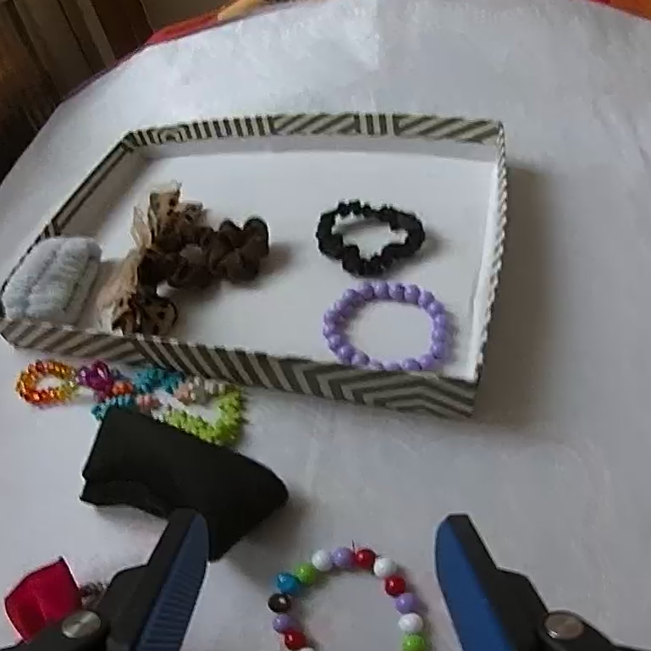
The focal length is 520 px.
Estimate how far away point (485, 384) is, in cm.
25.4
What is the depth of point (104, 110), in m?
0.483
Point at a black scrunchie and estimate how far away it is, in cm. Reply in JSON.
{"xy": [332, 245], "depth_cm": 30.8}
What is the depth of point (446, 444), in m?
0.240
